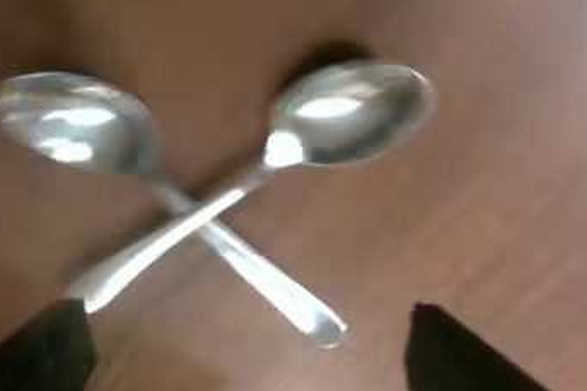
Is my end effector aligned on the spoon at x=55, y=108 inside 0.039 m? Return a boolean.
False
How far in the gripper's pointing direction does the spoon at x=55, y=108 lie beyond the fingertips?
0.137 m.
